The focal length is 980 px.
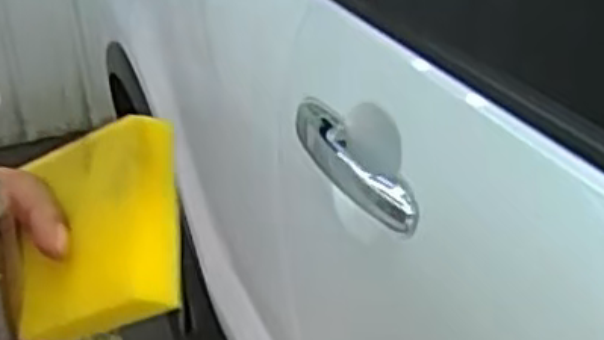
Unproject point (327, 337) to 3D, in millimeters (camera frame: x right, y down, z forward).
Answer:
(40, 261, 1511)

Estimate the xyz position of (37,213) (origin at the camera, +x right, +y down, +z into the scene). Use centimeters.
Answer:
(-10.7, 1.8, 39.2)

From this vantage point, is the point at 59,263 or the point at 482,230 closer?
the point at 59,263

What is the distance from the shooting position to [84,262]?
386 mm

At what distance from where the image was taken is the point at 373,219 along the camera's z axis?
81.1 centimetres

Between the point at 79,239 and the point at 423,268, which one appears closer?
the point at 79,239

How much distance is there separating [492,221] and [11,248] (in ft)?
2.924

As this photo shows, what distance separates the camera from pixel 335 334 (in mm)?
1504

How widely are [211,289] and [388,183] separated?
1134 mm

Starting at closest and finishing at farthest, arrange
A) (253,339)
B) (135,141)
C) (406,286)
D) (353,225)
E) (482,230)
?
(135,141)
(353,225)
(482,230)
(406,286)
(253,339)

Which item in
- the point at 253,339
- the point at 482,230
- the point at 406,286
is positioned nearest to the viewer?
the point at 482,230

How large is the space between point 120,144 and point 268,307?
1330mm

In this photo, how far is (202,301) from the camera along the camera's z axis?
2002 mm

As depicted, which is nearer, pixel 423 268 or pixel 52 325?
pixel 52 325

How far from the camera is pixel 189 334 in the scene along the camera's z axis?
2.039m

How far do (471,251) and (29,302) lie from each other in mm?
929

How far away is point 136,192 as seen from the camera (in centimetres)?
37.8

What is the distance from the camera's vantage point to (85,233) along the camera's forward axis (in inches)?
15.11

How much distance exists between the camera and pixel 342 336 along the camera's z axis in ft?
4.880

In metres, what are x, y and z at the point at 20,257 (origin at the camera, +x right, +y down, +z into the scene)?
(-0.115, 0.036, 0.398)

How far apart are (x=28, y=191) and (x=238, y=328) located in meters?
1.341

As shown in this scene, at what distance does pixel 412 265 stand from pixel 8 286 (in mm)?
1034

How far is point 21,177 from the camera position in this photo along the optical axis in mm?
404
